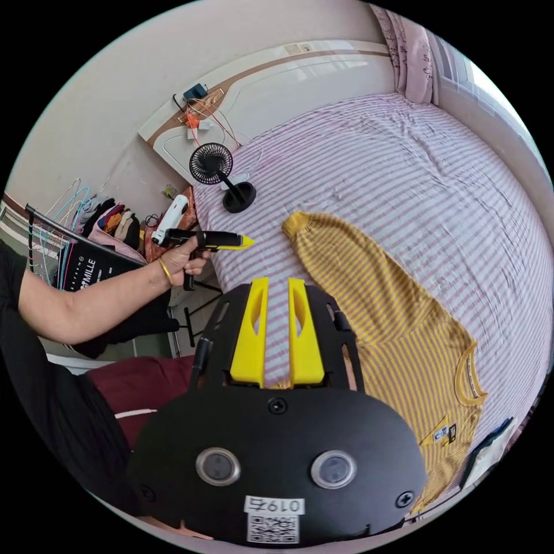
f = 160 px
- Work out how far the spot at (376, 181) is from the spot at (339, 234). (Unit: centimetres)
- Straight-line distance, the spot at (376, 181) to the spot at (339, 234): 35.2 centimetres.
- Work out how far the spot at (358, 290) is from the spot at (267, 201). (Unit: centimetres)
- Straight-line distance, the spot at (358, 290) to the spot at (267, 201): 61.6 centimetres.
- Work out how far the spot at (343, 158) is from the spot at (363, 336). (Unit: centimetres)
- Straight-line distance, the spot at (343, 158) to the spot at (363, 336): 86.4 centimetres.
